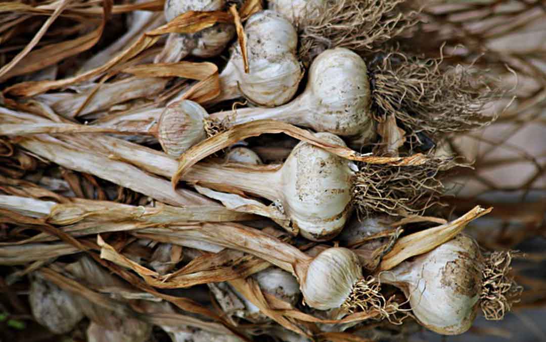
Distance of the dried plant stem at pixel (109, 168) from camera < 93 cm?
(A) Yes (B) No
A

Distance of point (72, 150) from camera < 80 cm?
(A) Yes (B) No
A

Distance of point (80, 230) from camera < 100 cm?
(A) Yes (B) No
A

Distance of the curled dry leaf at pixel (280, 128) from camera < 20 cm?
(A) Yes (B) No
B

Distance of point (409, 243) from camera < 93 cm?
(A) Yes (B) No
A

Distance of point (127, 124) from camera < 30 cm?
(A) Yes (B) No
B

